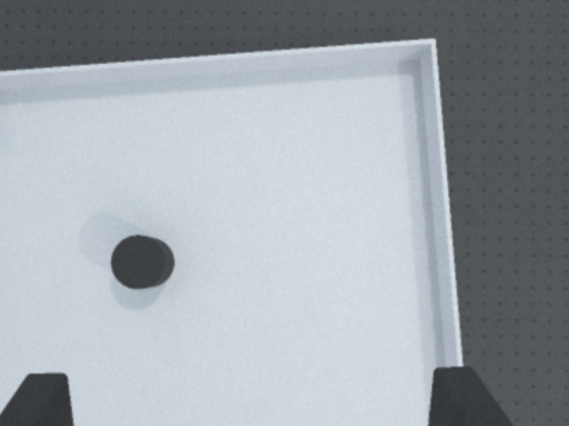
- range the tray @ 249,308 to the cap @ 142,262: 6.1 cm
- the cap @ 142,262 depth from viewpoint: 27.3 cm
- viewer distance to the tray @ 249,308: 29.9 cm
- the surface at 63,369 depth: 29.4 cm
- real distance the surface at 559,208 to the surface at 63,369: 27.3 cm
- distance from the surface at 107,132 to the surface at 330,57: 12.2 cm
